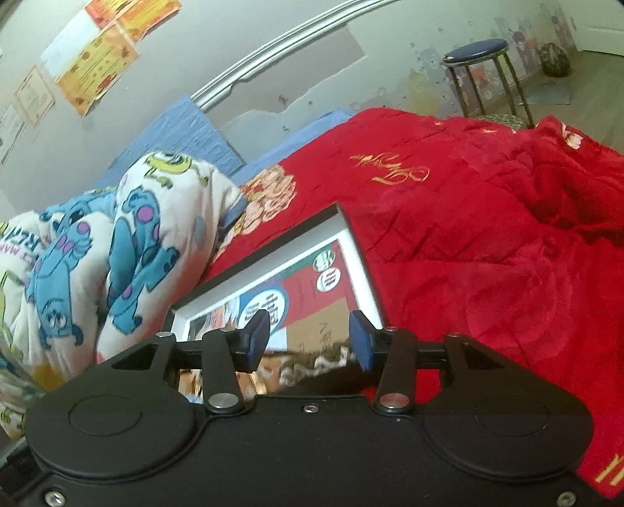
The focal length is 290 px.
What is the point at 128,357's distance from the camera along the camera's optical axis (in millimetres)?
70

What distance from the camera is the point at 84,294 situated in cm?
42.3

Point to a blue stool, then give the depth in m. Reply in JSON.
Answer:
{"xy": [477, 51], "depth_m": 0.771}

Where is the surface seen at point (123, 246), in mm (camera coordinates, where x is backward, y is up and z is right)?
(-441, -2, -334)

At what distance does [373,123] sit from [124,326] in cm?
66.3

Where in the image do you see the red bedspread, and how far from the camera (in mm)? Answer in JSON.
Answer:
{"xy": [488, 254], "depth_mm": 213}

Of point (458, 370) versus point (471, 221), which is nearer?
point (458, 370)

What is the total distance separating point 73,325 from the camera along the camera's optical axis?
1.318 feet

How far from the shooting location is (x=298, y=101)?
110.4 centimetres

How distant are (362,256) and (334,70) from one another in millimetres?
1099

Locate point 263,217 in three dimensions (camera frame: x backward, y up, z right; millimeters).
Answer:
(-546, 52, -89)

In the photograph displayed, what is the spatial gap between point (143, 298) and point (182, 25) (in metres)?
1.090

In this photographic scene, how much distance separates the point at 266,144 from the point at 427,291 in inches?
42.18

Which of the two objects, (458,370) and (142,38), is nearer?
(458,370)

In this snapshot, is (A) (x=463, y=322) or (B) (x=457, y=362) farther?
(A) (x=463, y=322)

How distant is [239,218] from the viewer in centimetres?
64.0

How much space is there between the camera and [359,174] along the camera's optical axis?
44.8 cm

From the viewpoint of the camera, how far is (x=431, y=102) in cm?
121.2

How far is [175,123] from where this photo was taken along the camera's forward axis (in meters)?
1.018

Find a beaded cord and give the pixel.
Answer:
(316, 365)
